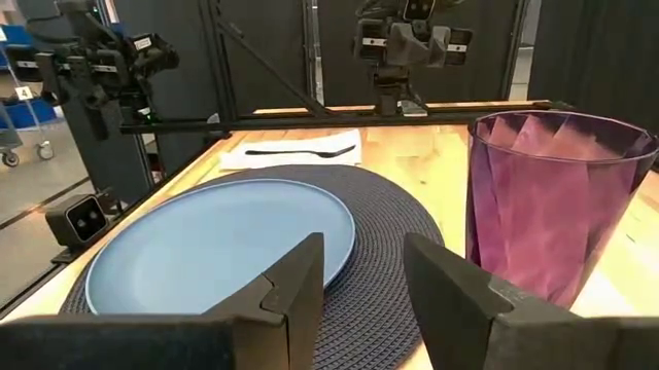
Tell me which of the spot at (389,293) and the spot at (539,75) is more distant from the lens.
The spot at (539,75)

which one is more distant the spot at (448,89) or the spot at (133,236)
The spot at (448,89)

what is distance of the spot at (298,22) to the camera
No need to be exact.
128 centimeters

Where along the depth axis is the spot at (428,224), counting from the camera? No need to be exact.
37 centimeters

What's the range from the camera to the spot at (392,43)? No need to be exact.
50 centimeters

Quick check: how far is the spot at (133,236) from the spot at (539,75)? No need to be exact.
136 centimeters

